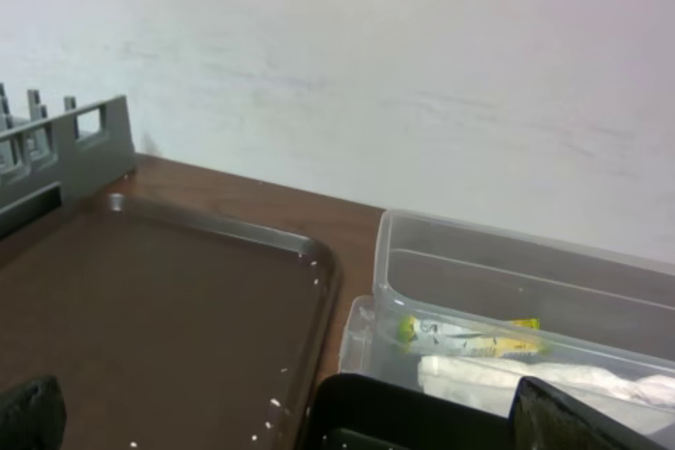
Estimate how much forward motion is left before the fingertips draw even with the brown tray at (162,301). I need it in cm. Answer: about 25.8 centimetres
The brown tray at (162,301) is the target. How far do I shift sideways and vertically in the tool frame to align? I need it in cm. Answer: left 10.1 centimetres, down 12.7 centimetres
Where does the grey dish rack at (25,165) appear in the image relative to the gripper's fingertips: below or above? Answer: above
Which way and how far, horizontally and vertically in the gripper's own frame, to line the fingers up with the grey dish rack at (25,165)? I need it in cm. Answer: left 24.8 centimetres, down 3.5 centimetres
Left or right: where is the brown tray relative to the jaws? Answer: left
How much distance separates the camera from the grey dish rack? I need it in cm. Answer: about 43.3 centimetres
